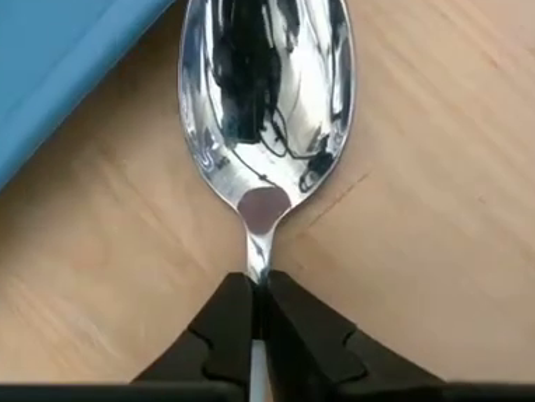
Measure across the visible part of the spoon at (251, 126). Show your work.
Real size ≈ 3.7 cm
Edges: (184, 126), (349, 126)
Size in pixels = 349 - 184 = 165 px
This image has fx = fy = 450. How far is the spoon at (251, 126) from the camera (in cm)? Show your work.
Distance = focal length × real size / size in pixels = 450 × 3.7 / 165 = 10.1 cm
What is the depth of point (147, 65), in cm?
12.0
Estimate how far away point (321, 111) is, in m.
0.101
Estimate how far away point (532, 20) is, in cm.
10.5
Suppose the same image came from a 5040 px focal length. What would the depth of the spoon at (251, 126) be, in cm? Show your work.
Distance = focal length × real size / size in pixels = 5040 × 3.7 / 165 = 113.0 cm
